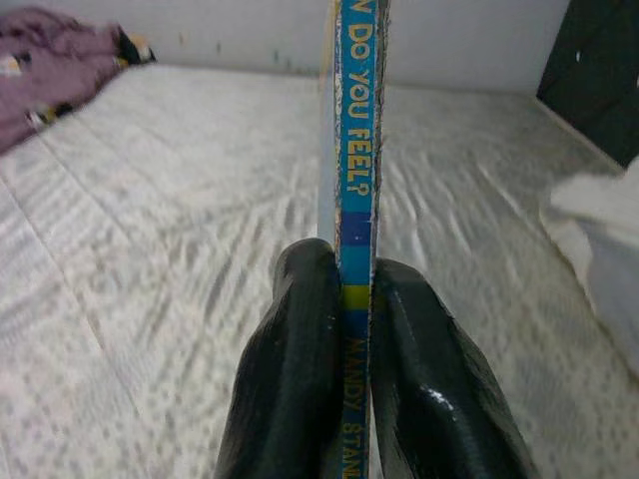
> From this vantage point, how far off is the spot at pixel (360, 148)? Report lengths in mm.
77
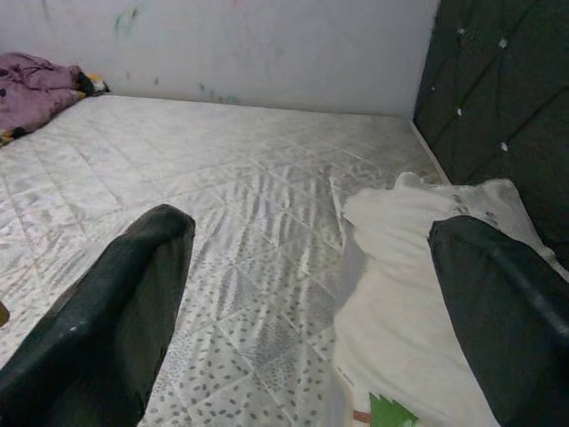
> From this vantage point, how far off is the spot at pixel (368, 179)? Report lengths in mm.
982
